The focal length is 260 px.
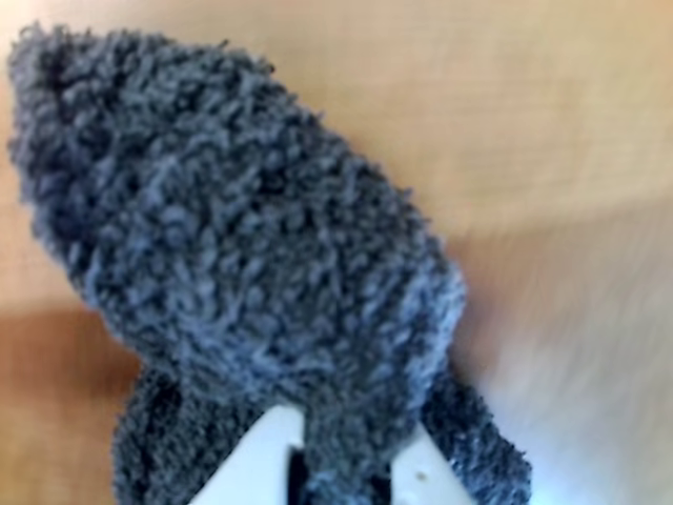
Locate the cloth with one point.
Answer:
[241,253]

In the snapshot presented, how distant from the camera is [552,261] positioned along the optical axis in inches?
4.82
